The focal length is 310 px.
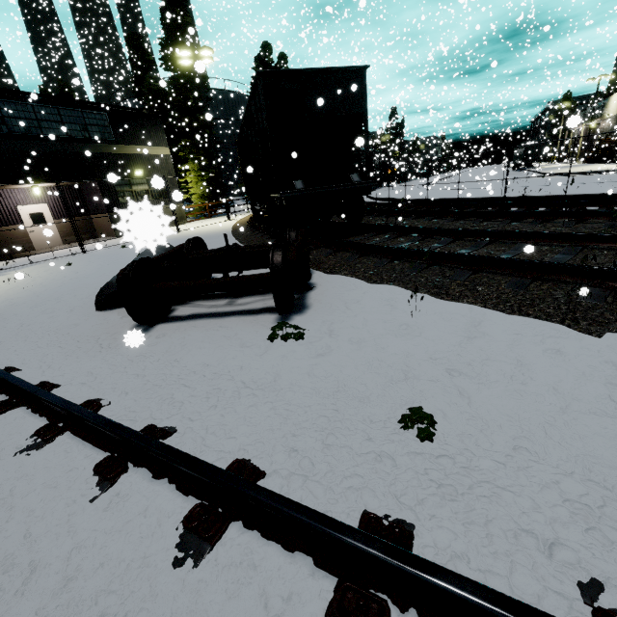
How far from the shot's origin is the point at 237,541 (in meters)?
1.47

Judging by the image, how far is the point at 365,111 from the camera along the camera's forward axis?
871 centimetres

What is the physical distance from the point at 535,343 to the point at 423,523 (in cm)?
233

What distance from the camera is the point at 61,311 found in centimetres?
591

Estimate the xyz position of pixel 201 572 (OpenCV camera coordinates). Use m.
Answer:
(-0.48, 1.19, 1.39)

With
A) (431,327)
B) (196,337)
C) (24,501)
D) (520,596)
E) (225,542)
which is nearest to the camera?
(520,596)

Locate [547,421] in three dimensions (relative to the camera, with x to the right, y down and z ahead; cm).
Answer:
(162, 77, 209)

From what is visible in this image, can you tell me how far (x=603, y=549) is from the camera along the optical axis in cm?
132

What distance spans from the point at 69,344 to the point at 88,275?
19.8ft

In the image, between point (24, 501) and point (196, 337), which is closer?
point (24, 501)

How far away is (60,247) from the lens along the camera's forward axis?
1806 centimetres

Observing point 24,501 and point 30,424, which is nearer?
point 24,501

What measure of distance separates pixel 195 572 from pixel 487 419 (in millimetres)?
1981

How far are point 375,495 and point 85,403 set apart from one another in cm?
247

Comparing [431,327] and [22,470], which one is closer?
[22,470]

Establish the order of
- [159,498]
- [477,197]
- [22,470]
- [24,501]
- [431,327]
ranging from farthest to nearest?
1. [477,197]
2. [431,327]
3. [22,470]
4. [24,501]
5. [159,498]

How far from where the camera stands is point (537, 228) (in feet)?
24.5

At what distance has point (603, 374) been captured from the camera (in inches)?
97.2

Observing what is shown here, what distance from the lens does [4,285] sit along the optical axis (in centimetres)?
912

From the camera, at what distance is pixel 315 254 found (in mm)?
7547

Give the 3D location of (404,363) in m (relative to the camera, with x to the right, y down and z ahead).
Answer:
(0.91, 0.53, 2.93)

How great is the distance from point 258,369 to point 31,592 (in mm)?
2010

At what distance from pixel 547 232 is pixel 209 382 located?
639 cm
